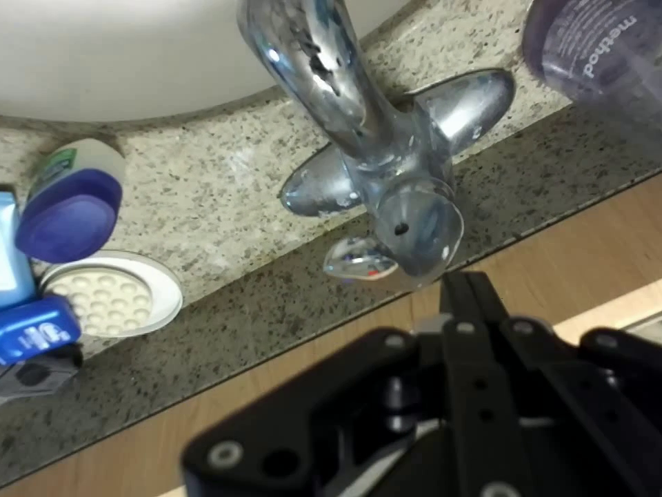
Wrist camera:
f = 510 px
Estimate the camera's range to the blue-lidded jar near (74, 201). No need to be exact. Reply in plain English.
About 235 mm from the camera.
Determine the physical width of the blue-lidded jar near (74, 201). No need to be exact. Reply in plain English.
That'd be about 44 mm.
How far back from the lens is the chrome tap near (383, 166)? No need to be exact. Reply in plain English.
Depth: 250 mm.
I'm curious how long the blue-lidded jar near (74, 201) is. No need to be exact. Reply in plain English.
It comes to about 65 mm.
